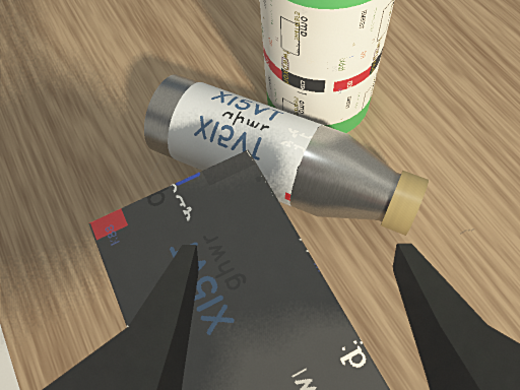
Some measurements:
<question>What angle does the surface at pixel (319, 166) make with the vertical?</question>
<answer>about 67°</answer>
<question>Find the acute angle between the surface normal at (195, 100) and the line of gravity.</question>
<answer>about 2°</answer>
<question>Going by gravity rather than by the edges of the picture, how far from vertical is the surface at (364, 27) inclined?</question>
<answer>about 0°</answer>
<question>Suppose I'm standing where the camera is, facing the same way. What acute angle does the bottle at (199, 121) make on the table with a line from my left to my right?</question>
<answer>about 26°</answer>
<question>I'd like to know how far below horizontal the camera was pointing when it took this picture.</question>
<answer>about 63°</answer>
